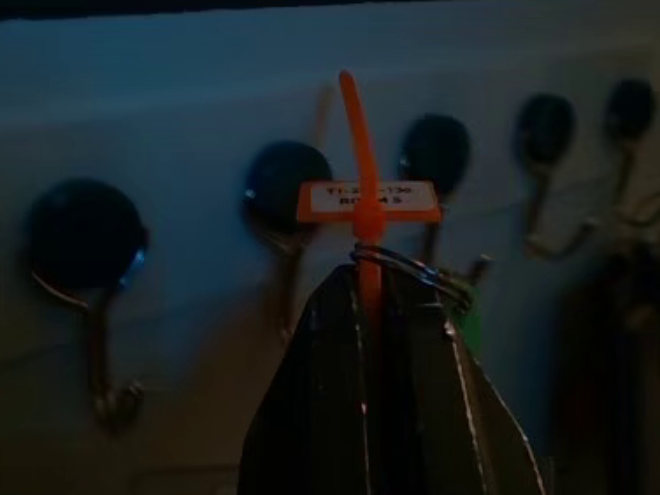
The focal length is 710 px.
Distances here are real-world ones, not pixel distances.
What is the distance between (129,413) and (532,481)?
83mm

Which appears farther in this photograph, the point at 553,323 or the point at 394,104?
the point at 553,323

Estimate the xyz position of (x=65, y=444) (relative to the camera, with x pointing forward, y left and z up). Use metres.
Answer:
(0.126, 0.046, -0.035)

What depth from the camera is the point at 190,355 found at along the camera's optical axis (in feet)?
0.453

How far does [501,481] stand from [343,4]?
0.108 m

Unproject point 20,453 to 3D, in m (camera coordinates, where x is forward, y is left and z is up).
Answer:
(0.121, 0.052, -0.035)

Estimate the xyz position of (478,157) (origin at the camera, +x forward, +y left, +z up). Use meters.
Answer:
(0.182, -0.038, 0.023)

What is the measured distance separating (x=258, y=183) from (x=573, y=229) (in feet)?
0.382

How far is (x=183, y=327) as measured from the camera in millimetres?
136

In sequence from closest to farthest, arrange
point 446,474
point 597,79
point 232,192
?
point 446,474
point 232,192
point 597,79

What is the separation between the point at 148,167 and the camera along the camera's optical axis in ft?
0.412

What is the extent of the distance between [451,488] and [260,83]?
0.092 meters

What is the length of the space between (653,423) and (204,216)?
158mm

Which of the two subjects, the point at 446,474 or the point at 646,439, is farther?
the point at 646,439

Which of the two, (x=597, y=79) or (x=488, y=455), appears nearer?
(x=488, y=455)

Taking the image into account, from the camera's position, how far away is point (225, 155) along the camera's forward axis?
0.135m

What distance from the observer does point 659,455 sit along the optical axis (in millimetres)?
223

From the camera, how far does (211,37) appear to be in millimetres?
131

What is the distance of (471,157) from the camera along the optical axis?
0.178 metres

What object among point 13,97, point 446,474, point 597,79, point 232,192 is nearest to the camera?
point 446,474

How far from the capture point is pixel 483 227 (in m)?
0.190

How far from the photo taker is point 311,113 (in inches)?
5.77

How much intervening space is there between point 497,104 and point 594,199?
0.188 feet
